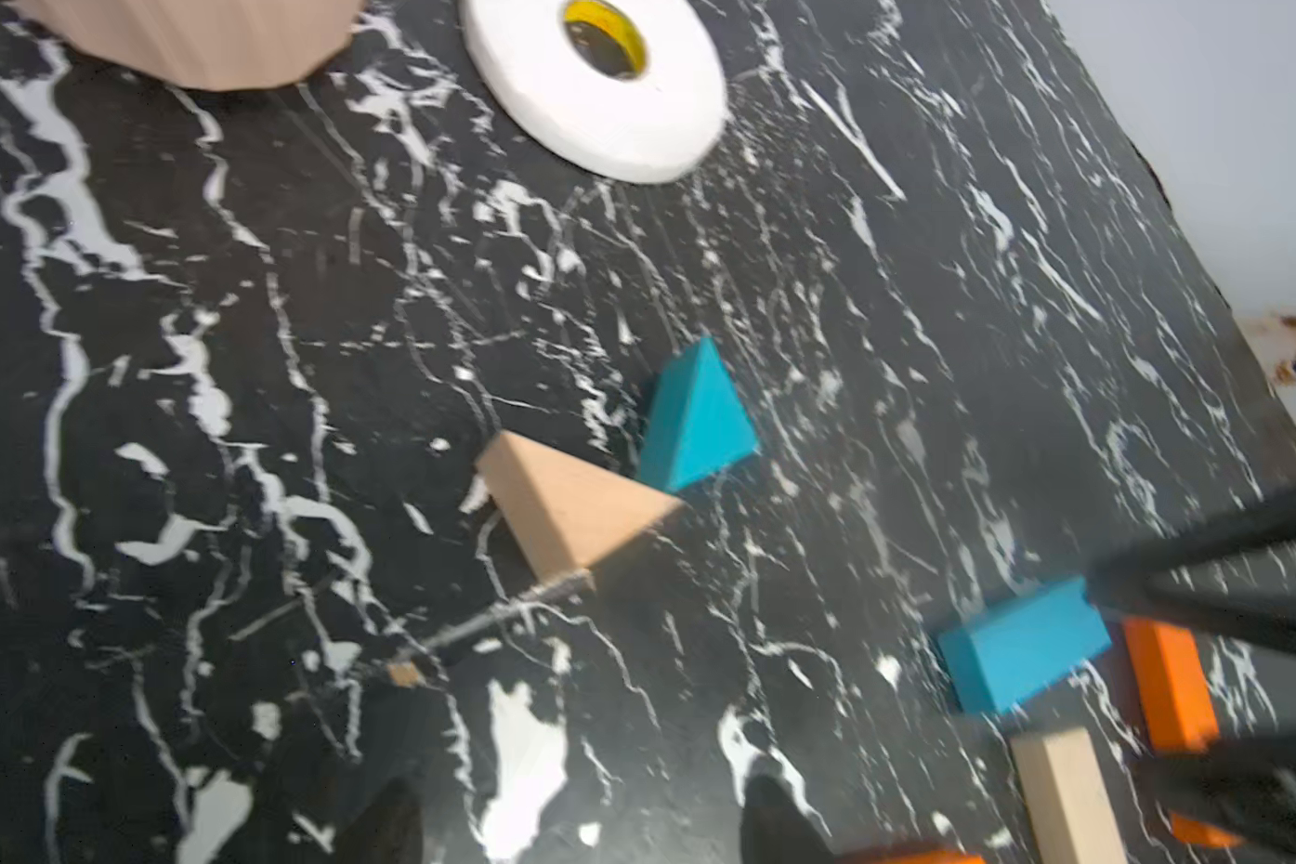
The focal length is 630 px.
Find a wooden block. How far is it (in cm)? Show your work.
Location: (1083, 860)
Edges: (1036, 839), (1114, 817)
Apparent span = sqrt((1114 - 1036)^2 + (839 - 817)^2) = 81 px
Actual span ≈ 3.2 cm
Depth = focal length * actual span / apparent span = 630 * 3.2 / 81 = 24.9 cm
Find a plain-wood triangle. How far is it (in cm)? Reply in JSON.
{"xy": [576, 512], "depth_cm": 17.0}
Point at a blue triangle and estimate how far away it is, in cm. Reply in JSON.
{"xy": [700, 431], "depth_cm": 19.6}
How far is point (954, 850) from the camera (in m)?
0.225
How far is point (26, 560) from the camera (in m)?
0.143
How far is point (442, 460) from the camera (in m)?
0.190
